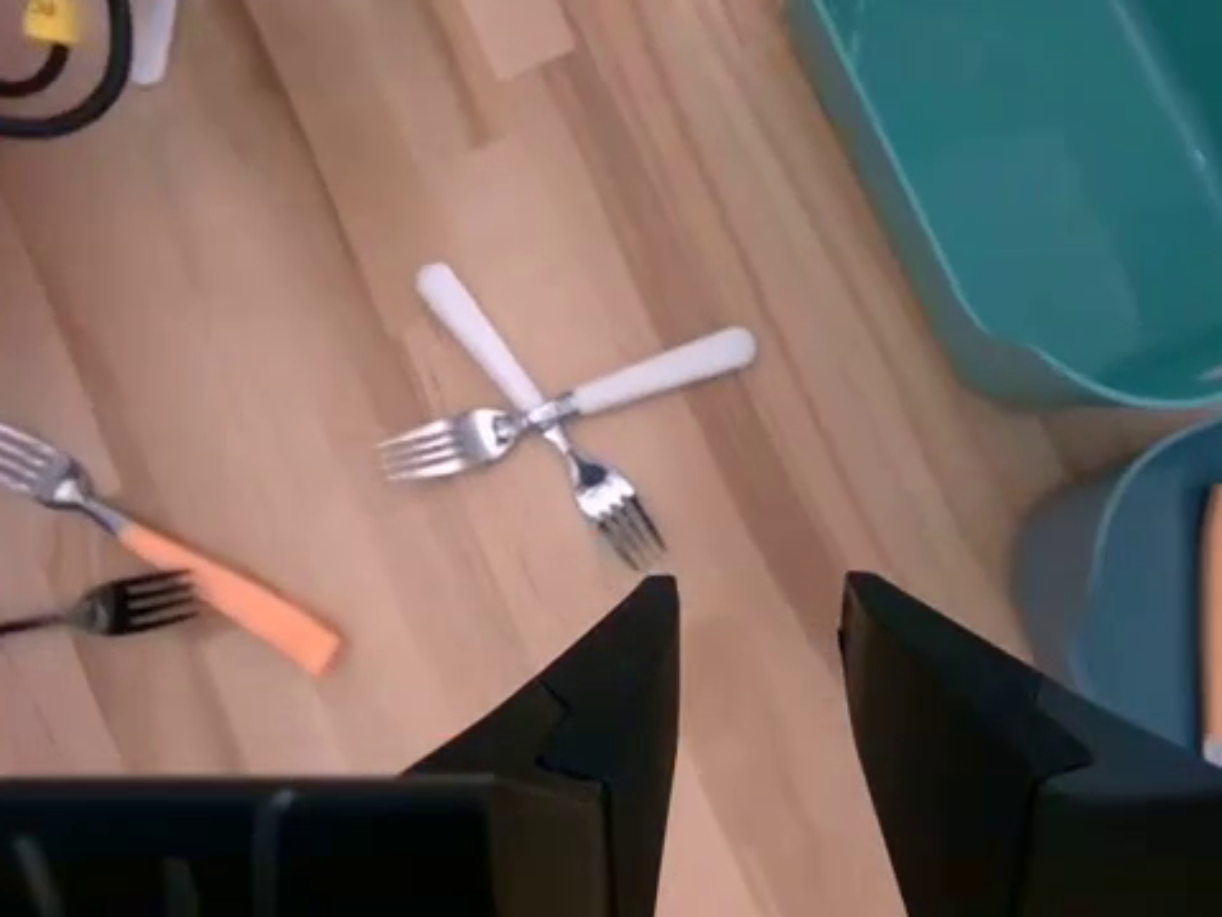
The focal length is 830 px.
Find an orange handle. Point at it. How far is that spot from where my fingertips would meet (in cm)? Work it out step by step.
Where the fingertips would meet: pixel (770, 605), depth ≈ 10.9 cm
Orange handle: pixel (294, 632), depth ≈ 35.5 cm
Ahead = object depth − fingertip depth = 35.5 − 10.9 = 24.6 cm
Right of the fingertips ≈ -18.2 cm
Down from the fingertips ≈ 5.4 cm
Total distance = √(ahead² + right² + down²) = √(24.6² + (-18.2)² + 5.4²) = 31.1 cm
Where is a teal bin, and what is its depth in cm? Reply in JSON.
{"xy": [1187, 182], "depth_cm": 37.9}
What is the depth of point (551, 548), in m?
0.370
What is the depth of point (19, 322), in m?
0.379
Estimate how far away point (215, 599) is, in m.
0.359
